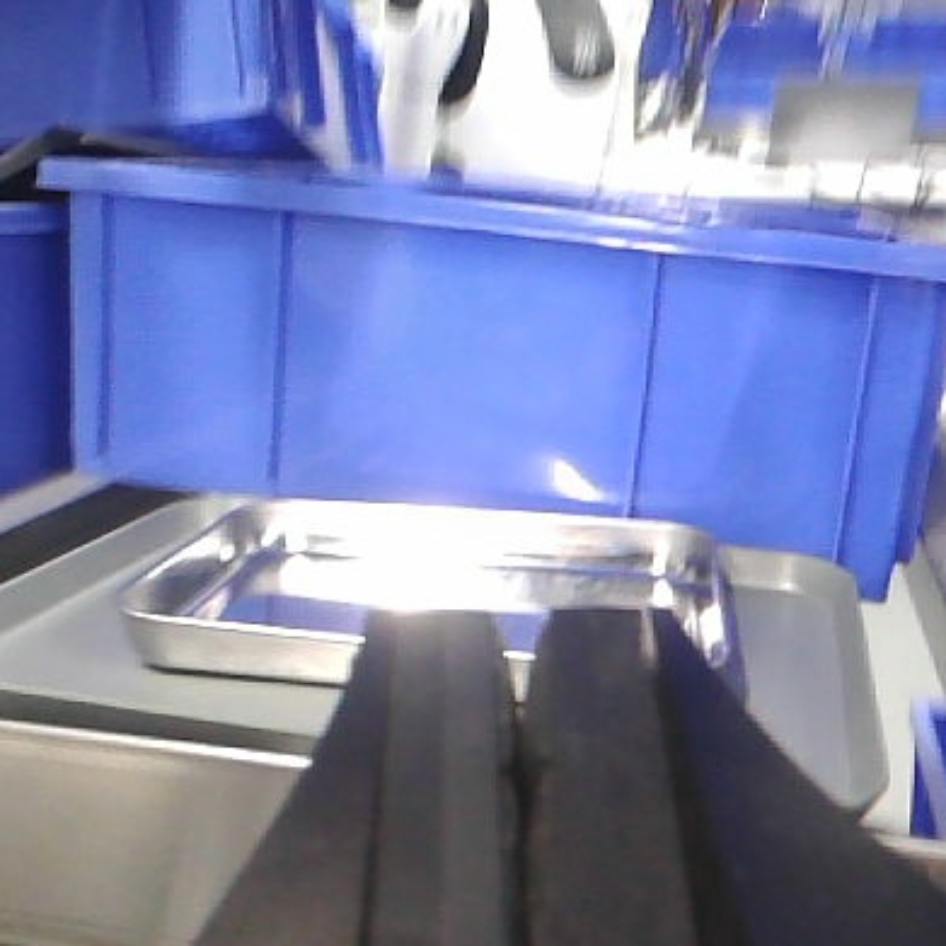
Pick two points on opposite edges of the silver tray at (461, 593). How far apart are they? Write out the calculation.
Real size ≈ 25.8 cm
Opposite edges: (127, 591), (727, 595)
Size in the image = √((727 − 127)² + (595 − 591)²) = 600 px
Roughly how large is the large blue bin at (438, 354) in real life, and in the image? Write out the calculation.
Real size ≈ 43.6 cm
Opposite edges: (77, 303), (932, 425)
Size in the image = √((932 − 77)² + (425 − 303)²) = 864 px
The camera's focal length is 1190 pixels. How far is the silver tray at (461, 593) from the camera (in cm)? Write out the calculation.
Depth = focal length × real size / size in the image = 1190 × 25.8 / 600 = 51.2 cm
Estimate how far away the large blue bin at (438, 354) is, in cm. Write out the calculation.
Depth = focal length × real size / size in the image = 1190 × 43.6 / 864 = 60.1 cm
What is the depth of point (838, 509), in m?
0.587
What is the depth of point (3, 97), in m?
0.858
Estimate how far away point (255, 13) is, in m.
0.884
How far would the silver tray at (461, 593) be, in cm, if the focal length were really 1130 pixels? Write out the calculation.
Depth = focal length × real size / size in the image = 1130 × 25.8 / 600 = 48.6 cm
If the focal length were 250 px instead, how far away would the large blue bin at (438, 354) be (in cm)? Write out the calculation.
Depth = focal length × real size / size in the image = 250 × 43.6 / 864 = 12.6 cm
